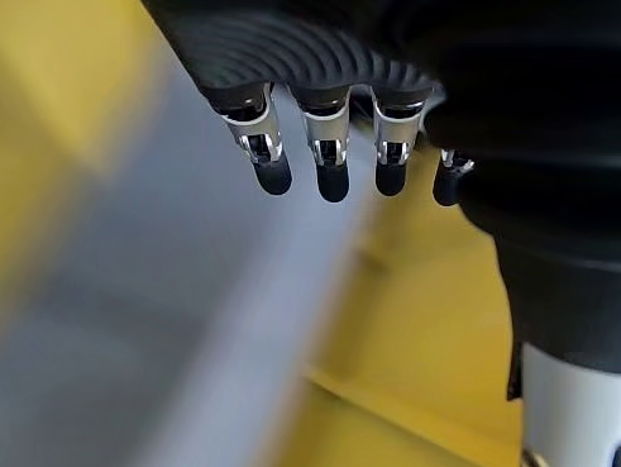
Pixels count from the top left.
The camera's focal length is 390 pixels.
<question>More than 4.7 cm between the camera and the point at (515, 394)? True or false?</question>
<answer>True</answer>
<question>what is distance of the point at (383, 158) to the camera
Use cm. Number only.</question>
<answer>20.1</answer>
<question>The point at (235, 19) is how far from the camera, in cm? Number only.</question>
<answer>8.4</answer>
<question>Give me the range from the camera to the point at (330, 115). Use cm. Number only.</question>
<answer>17.6</answer>
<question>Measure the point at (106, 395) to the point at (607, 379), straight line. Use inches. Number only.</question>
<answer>28.3</answer>
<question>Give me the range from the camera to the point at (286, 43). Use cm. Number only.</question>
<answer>8.9</answer>
